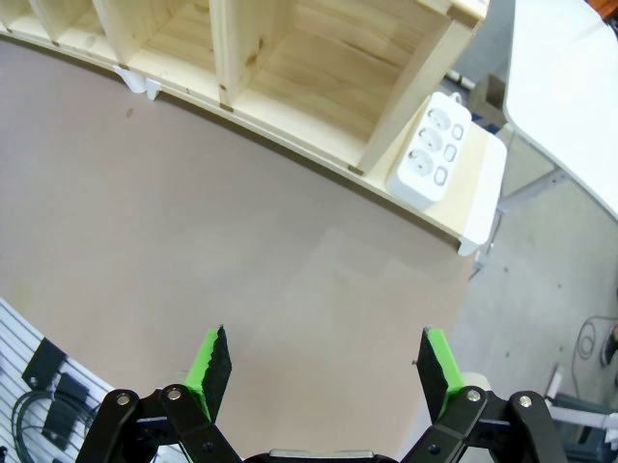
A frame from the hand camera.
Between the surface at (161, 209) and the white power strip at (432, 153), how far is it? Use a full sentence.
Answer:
The actual distance between the white power strip at (432, 153) and the surface at (161, 209) is close to 374 mm.
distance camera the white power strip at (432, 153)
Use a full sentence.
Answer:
From where the picture was taken, the white power strip at (432, 153) is about 433 mm away.
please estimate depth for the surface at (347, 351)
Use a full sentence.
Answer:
The camera is separated from the surface at (347, 351) by 451 mm.
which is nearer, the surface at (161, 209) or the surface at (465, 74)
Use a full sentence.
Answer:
Of the surface at (161, 209) and the surface at (465, 74), the shallower in depth is the surface at (161, 209).
